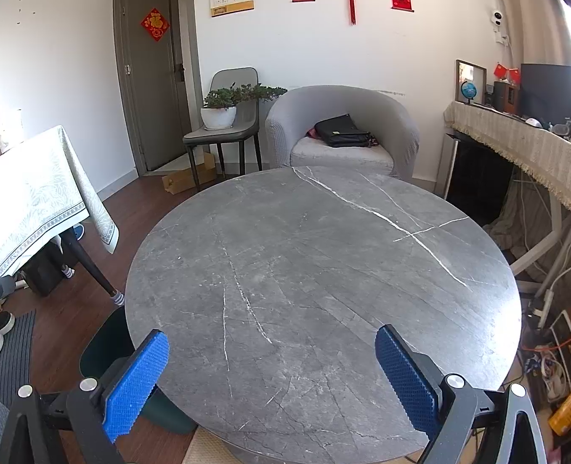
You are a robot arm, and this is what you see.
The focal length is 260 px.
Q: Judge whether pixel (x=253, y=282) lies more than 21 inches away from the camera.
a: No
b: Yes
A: a
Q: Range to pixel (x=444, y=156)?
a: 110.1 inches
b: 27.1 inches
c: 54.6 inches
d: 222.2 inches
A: c
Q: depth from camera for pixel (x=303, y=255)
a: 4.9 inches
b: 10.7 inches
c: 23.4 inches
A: b
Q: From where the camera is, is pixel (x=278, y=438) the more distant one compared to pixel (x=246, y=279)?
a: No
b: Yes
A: a
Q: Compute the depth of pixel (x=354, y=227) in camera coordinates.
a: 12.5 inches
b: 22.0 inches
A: a
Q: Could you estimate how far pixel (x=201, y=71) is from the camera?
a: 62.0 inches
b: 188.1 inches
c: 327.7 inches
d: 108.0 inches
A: a
